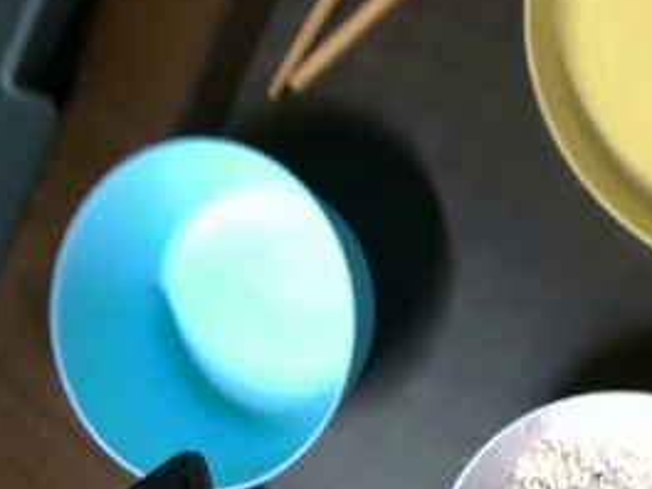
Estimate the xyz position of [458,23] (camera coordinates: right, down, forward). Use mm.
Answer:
(50, -83, 293)

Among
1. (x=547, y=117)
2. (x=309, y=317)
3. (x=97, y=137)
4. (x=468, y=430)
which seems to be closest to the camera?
(x=547, y=117)

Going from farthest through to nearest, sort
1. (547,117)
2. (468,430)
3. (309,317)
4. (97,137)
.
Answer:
(97,137) → (309,317) → (468,430) → (547,117)

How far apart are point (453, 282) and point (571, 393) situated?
5.8 cm

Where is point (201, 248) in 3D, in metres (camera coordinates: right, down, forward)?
(-0.048, 0.001, 0.332)

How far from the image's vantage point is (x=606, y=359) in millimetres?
270

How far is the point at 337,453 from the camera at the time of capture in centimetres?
31.2

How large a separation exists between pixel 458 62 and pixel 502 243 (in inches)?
2.73

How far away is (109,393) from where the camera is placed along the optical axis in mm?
314

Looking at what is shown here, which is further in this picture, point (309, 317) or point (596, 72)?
point (309, 317)

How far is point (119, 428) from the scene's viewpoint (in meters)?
0.306

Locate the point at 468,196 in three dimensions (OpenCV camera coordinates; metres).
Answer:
(0.053, -0.018, 0.291)

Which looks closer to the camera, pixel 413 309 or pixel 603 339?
pixel 603 339

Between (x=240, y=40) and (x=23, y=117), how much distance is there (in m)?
0.099

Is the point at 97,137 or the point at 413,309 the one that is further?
the point at 97,137

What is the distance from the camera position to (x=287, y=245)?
0.316 m

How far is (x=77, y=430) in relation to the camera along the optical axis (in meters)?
0.369

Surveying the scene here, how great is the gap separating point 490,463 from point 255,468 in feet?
0.268

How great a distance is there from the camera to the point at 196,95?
1.121ft

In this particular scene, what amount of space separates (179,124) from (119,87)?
0.036 meters

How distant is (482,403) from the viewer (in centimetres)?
28.8

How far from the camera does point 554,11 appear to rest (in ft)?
0.886
